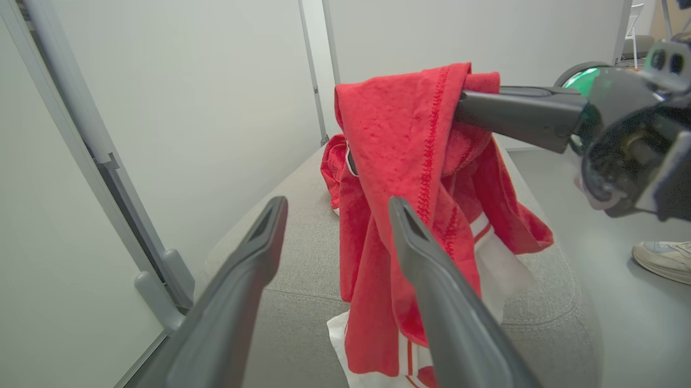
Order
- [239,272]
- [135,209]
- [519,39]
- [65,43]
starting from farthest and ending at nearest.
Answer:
[519,39], [135,209], [65,43], [239,272]

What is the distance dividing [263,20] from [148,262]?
3.047 ft

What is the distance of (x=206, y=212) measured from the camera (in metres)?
0.76

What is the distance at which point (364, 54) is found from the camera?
1.29 m

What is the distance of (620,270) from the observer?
0.61m

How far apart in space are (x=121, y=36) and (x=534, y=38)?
52.89 inches

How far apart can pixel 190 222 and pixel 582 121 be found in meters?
0.81

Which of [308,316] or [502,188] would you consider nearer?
[502,188]

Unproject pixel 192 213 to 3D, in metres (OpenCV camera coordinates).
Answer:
(-0.422, 0.076, 0.717)

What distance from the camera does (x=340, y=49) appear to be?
1338 mm

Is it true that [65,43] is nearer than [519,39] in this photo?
Yes

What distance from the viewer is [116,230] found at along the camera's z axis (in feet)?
1.75

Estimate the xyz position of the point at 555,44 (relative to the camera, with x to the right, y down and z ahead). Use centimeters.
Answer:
(82.4, -55.4, 99.9)

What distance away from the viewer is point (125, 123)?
552mm

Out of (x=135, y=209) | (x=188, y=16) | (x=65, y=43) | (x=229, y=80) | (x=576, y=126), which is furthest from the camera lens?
(x=229, y=80)

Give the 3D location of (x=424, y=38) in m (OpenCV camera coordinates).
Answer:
(0.344, -0.650, 1.151)

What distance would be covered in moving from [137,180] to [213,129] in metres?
0.27

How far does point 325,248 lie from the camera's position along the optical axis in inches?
14.69

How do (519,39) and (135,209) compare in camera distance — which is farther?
(519,39)

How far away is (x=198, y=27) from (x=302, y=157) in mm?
703

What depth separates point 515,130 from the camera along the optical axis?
0.13 meters

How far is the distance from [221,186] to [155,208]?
21.7cm

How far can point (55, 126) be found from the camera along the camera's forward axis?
435 mm
